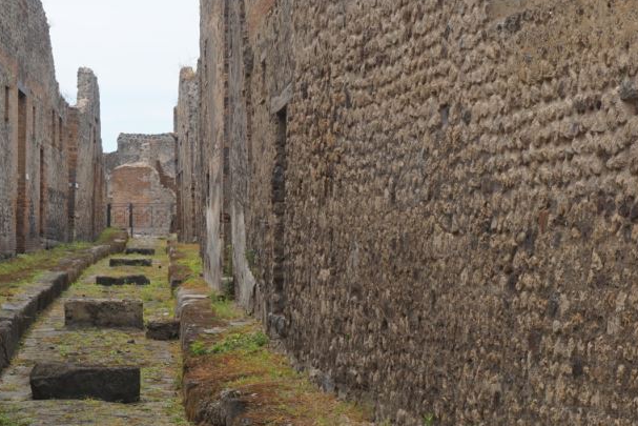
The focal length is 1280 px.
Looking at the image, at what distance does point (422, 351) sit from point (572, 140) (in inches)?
70.4

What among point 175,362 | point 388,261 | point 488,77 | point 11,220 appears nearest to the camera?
point 488,77

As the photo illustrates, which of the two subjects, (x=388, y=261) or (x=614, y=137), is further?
(x=388, y=261)

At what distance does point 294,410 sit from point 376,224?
1.12m

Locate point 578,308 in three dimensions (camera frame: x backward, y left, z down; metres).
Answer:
(-4.64, -0.91, 0.33)

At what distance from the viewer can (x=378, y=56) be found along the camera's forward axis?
681 cm

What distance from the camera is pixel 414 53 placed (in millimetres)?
6265

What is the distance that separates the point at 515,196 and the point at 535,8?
0.75 metres

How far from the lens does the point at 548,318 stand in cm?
487

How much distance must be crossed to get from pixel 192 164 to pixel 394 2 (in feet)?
61.3

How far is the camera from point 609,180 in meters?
4.41

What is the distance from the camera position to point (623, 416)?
4.30m

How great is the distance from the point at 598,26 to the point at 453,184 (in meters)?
1.44

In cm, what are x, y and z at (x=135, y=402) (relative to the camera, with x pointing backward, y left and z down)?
(-839, 120, 124)

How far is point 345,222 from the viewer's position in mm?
7498

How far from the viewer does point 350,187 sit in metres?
7.39

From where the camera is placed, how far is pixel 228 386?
25.4 feet

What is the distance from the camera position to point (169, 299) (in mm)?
15198

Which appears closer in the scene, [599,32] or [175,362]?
[599,32]

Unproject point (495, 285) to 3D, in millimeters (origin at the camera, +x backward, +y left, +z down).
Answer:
(-5328, -719, 294)

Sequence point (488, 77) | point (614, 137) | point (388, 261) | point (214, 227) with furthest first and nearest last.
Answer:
point (214, 227) → point (388, 261) → point (488, 77) → point (614, 137)

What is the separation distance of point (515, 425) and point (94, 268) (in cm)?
1621

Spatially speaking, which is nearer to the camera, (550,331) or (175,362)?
(550,331)
